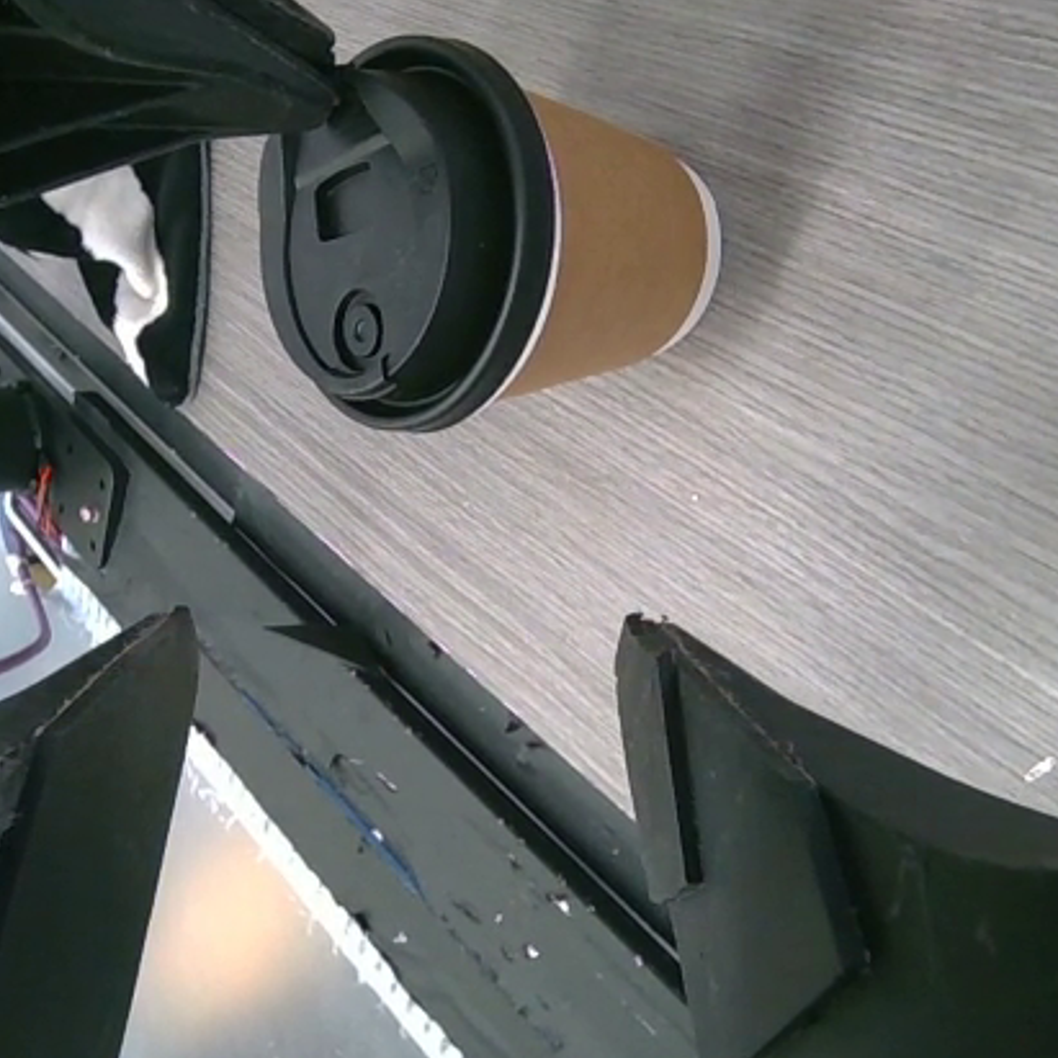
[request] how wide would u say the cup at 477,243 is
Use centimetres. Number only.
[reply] 10.8
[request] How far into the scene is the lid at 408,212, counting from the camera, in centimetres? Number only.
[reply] 21.0
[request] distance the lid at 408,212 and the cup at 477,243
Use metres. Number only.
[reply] 0.017
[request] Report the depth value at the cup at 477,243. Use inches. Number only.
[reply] 8.1
